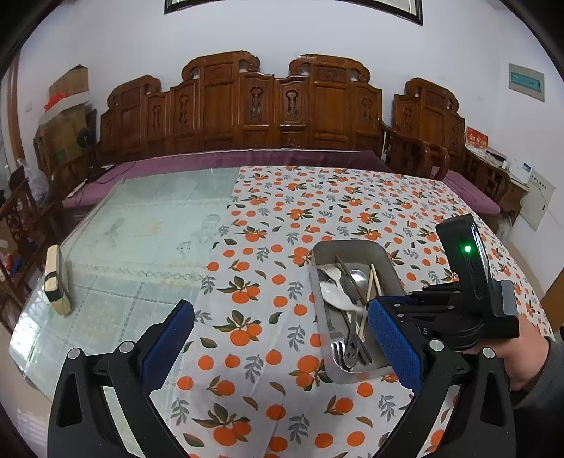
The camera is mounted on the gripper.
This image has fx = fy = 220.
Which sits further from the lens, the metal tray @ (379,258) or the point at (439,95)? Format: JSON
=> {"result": "point at (439,95)"}
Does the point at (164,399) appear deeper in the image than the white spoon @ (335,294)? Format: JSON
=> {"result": false}
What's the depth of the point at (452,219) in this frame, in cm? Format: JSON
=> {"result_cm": 13.0}
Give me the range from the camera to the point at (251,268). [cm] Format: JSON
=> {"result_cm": 36.6}
